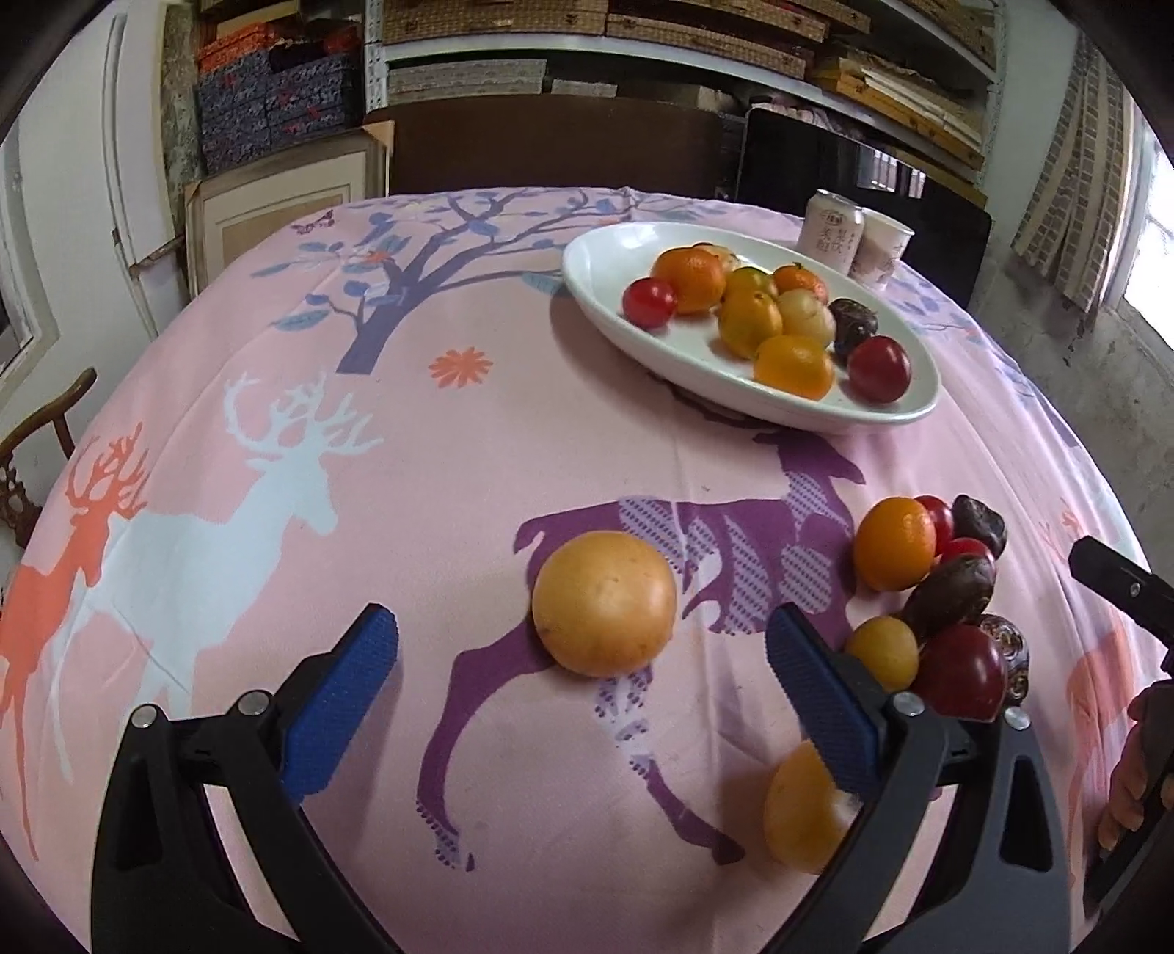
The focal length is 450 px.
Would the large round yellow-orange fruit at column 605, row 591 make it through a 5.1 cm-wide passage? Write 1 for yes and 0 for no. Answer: 1
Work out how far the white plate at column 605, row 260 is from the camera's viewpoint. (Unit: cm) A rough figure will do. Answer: 28 cm
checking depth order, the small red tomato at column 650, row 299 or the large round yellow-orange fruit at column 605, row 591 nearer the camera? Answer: the large round yellow-orange fruit
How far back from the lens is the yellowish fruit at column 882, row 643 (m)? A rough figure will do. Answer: 0.11 m
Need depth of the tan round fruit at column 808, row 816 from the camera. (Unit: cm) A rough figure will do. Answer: 8 cm
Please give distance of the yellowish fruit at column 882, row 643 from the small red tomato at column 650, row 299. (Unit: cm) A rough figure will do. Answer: 20 cm
